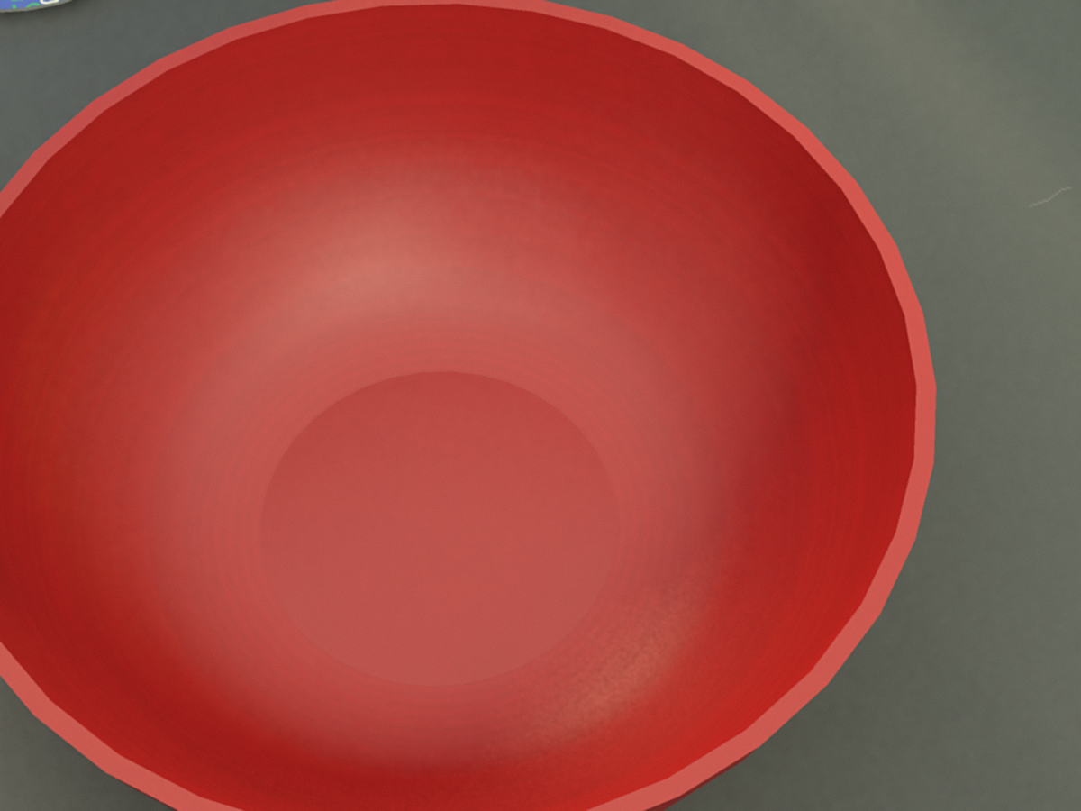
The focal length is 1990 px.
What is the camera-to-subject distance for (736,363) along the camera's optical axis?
35.5 centimetres

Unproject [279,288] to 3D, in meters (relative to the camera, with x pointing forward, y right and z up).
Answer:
(0.369, -0.048, 0.022)

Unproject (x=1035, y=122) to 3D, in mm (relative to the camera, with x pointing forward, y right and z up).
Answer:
(409, 102, 58)

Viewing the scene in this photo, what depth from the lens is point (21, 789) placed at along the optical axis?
33.2 centimetres

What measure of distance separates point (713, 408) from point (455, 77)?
76 mm

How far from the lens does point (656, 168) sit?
1.181 feet

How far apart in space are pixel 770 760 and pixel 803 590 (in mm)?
33

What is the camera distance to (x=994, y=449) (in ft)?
1.206

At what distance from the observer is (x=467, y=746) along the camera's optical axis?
0.329m

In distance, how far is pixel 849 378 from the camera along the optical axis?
0.333 meters

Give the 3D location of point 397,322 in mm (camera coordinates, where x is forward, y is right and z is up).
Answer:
(375, -27, 16)

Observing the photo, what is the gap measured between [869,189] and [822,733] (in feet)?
0.388

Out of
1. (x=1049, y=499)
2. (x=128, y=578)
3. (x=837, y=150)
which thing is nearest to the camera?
(x=128, y=578)

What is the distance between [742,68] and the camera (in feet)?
1.365

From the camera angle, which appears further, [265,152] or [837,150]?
[837,150]

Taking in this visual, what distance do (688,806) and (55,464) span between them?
0.121 meters

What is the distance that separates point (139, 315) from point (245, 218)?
0.027 metres

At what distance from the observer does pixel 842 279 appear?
0.335 meters

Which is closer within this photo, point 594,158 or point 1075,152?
point 594,158

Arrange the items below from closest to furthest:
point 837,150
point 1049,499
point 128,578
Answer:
1. point 128,578
2. point 1049,499
3. point 837,150

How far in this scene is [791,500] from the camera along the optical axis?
1.107ft

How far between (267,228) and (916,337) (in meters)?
0.124
